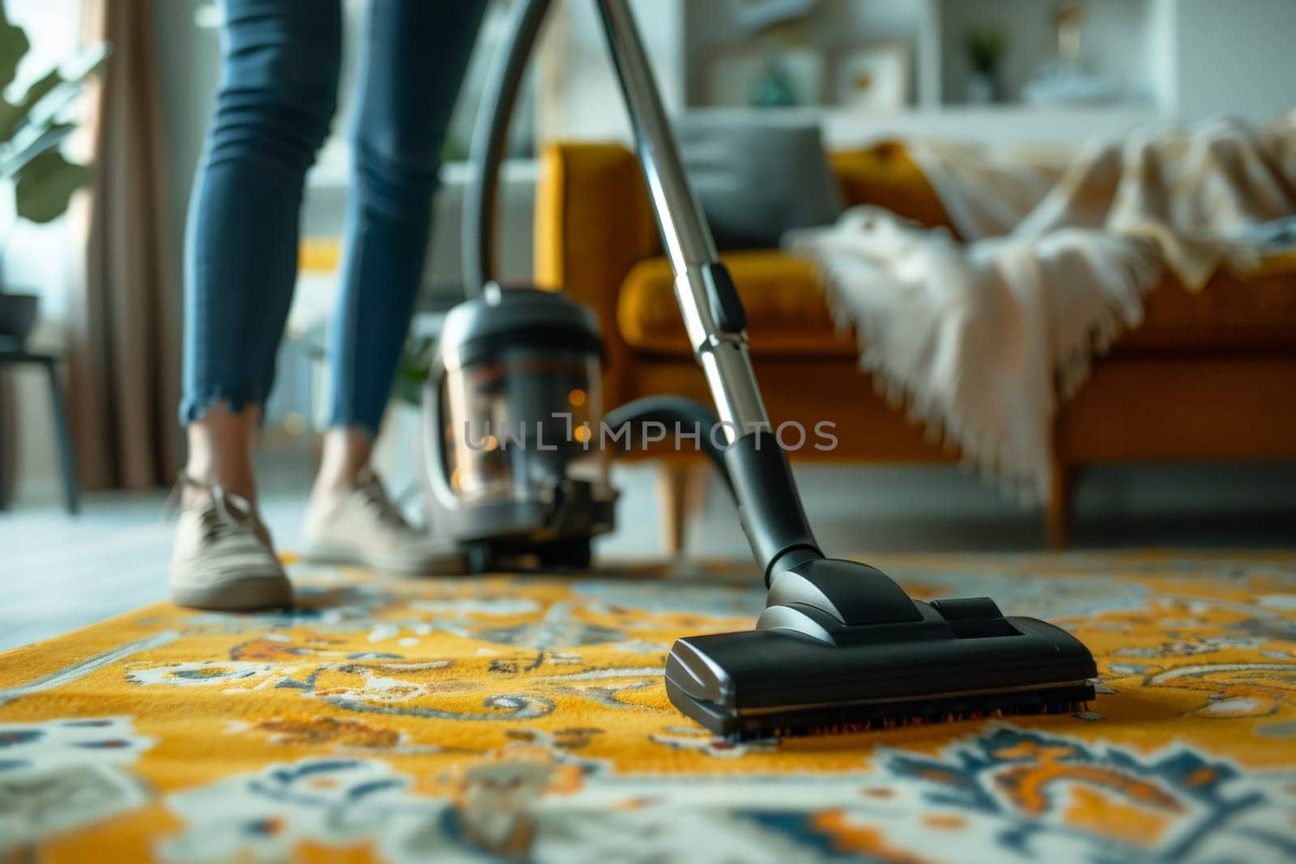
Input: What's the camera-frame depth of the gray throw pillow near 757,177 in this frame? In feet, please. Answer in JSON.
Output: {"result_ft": 8.4}
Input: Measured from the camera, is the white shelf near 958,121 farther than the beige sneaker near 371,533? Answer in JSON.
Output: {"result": true}
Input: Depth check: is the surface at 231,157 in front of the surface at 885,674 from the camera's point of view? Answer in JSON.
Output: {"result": false}
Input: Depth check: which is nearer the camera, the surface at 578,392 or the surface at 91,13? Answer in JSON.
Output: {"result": "surface at 578,392"}
